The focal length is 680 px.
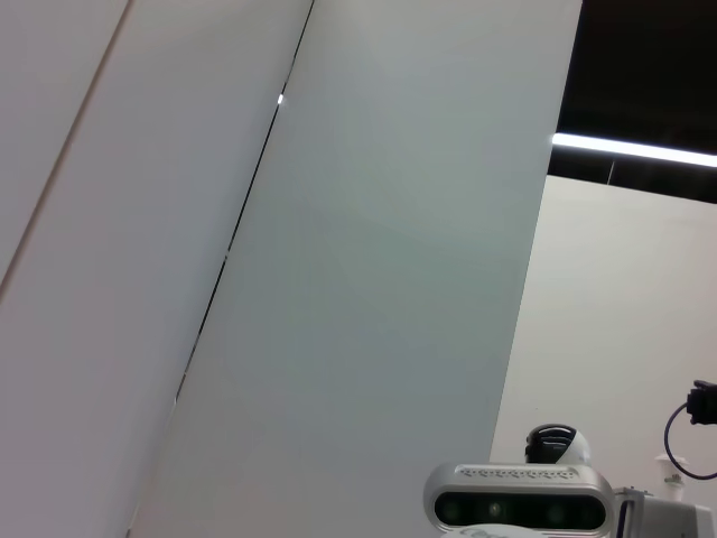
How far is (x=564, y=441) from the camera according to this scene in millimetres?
2027

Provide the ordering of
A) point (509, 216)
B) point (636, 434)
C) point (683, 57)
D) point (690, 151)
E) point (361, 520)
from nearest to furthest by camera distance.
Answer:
point (361, 520) → point (509, 216) → point (636, 434) → point (683, 57) → point (690, 151)

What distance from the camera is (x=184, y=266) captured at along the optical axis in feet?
2.626

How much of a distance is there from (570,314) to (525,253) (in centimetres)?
212.9

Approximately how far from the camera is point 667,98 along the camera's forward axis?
3.420 metres

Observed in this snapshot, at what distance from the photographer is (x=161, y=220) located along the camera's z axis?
0.719m

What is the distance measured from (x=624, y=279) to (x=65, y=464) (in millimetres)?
2711

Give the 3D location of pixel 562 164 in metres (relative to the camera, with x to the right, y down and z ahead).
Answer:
(1.266, -0.645, 4.098)

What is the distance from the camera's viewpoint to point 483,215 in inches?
36.21

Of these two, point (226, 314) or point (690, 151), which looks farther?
point (690, 151)

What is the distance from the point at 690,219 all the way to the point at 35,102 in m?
3.016

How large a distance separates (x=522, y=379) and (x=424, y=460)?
207.3 cm

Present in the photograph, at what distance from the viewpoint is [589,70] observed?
3.457 meters

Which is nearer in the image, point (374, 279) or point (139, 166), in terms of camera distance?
point (139, 166)

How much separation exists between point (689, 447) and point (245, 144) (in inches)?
96.32

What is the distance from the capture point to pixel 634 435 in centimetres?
266.5

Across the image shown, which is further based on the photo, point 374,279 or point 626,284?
point 626,284

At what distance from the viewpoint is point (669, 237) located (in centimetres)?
297.9

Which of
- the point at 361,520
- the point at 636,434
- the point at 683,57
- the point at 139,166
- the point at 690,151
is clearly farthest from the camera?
the point at 690,151

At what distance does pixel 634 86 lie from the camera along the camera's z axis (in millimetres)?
3439

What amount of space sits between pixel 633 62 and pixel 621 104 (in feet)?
1.028

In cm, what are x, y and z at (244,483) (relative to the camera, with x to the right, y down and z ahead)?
(-12.9, 25.7, 83.3)

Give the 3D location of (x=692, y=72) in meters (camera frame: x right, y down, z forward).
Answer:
(1.596, -0.934, 3.217)
